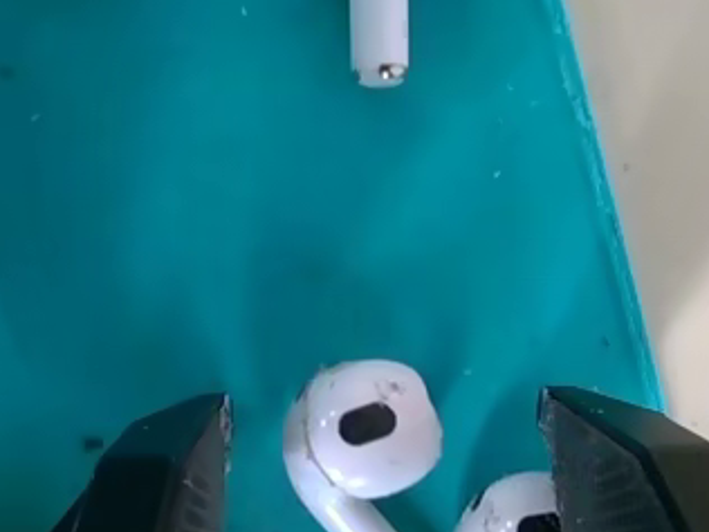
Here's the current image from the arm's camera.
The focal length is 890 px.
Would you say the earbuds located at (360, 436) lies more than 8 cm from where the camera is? yes
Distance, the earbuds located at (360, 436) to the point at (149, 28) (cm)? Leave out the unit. 5.2
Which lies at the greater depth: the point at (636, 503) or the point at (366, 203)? point at (366, 203)
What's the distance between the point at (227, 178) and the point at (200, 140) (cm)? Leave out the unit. 0.5
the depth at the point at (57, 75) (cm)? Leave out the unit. 10.2
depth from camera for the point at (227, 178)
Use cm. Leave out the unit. 10.7
